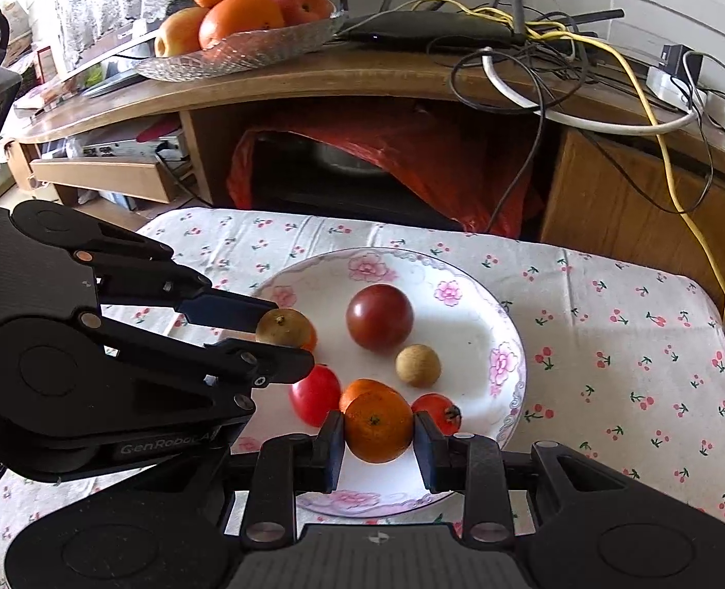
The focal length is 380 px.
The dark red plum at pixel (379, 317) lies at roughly 22.3 cm from the camera.
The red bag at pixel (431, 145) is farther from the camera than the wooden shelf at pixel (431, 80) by 12.1 cm.
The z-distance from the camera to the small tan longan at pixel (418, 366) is 21.0 cm.
